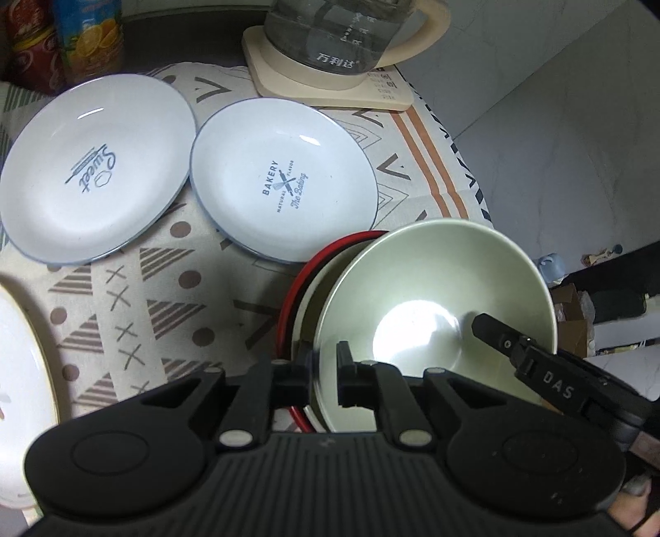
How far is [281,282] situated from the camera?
0.835 ft

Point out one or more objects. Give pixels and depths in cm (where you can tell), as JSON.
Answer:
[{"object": "red-rimmed bowl", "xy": [330, 252]}, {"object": "pale green bowl", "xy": [433, 298], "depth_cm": 19.8}, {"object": "glass kettle", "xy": [342, 37]}]

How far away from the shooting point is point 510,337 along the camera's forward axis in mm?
160

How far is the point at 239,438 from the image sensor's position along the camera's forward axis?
0.193 ft

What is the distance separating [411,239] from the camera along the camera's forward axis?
166mm

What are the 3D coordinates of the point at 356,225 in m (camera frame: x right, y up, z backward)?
(0.029, 0.044, -0.276)

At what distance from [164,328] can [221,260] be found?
0.072 m

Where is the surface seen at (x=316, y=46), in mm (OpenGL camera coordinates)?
(-9, 229, -246)

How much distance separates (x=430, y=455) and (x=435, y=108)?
0.890m

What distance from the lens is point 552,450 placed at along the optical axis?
4.5 cm

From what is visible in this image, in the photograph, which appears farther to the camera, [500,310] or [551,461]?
[500,310]

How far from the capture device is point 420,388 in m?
0.093

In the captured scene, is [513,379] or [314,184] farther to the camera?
[314,184]

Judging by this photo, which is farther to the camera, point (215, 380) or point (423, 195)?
point (423, 195)

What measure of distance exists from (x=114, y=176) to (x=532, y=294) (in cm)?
34.1

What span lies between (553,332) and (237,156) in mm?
284

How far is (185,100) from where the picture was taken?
0.226 metres

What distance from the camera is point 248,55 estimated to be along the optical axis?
0.290 m
